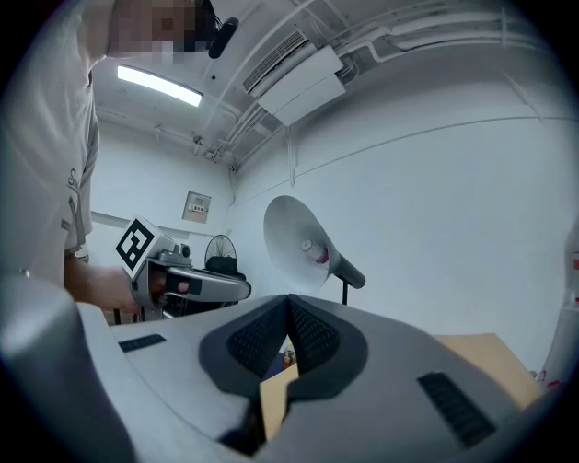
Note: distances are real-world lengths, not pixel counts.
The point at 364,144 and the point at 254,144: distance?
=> 207.4 cm
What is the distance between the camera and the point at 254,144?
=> 233.0 cm
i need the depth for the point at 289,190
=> 160.5 cm
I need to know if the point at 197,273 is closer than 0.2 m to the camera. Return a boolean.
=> True
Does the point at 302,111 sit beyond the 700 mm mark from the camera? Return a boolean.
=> True
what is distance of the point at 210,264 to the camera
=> 130.7 cm
